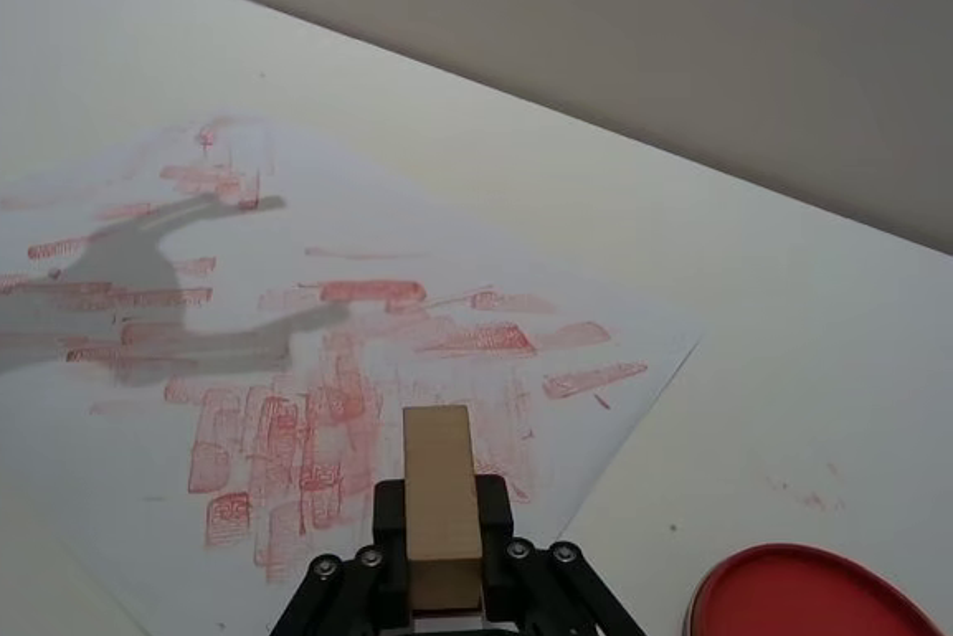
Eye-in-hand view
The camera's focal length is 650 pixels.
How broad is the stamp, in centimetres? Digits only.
1.7
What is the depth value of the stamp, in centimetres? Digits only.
15.6
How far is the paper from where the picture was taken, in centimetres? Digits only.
28.2
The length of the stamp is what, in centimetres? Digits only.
4.9
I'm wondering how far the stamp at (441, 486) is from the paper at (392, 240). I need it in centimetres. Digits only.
14.8
